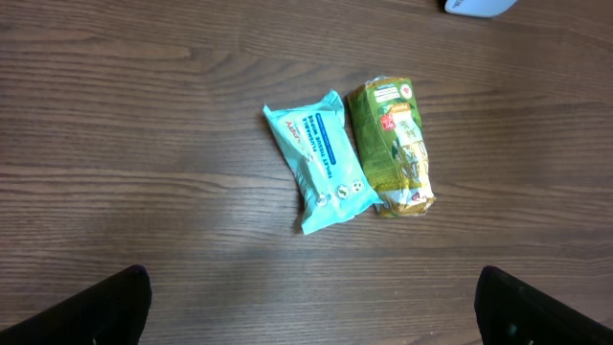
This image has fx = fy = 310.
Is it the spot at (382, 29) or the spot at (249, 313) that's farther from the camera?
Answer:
The spot at (382, 29)
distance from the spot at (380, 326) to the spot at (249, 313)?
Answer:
Around 13.3 centimetres
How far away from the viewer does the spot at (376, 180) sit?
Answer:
Around 31.4 centimetres
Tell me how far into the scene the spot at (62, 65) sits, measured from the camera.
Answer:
Around 27.3 centimetres
